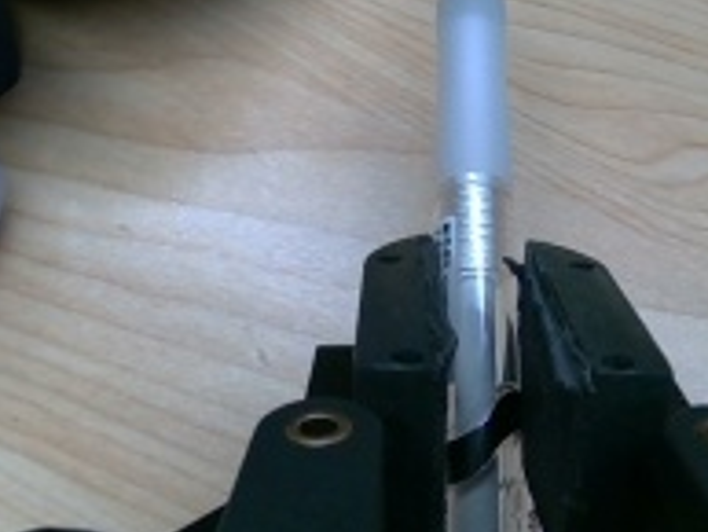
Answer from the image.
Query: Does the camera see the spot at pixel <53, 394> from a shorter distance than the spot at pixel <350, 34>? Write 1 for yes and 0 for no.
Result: 1
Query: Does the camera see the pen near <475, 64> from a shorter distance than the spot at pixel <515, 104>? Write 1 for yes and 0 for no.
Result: 1
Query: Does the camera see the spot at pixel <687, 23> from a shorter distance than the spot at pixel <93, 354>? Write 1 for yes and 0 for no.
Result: 0
